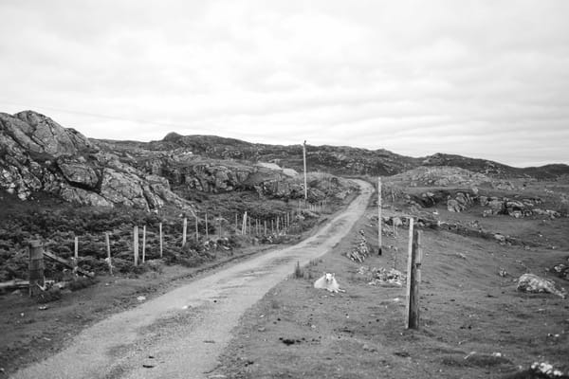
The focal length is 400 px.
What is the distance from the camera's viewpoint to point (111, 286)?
64.6 feet

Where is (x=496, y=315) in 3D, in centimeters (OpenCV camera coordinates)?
(773, 459, 1475)

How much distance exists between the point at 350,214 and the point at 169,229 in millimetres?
34853

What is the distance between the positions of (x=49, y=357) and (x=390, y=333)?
10.1 metres

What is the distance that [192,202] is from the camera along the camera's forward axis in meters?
67.0

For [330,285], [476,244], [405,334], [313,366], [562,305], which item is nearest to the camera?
[313,366]

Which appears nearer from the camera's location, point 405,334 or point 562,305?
point 405,334

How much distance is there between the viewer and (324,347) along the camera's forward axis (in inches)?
456

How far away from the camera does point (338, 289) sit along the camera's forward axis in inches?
808

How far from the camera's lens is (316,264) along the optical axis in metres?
28.0

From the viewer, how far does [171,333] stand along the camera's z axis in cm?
1354

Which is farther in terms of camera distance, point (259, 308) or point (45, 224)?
point (45, 224)

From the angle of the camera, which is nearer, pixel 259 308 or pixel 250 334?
pixel 250 334

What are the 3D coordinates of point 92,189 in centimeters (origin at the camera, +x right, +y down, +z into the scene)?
(-2423, -6, 5100)

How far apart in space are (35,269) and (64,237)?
18388 millimetres

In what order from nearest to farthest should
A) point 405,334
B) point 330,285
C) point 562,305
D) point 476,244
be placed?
point 405,334, point 562,305, point 330,285, point 476,244

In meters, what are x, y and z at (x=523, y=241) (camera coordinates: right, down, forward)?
(35.55, 7.70, 60.25)

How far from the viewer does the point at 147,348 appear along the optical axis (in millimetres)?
12094

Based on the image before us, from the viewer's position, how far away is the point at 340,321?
1474cm

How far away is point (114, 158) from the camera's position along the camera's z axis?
6038cm

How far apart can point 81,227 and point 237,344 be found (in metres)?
32.0

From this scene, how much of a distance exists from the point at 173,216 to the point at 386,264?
27.8 m

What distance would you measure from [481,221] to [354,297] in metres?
63.4
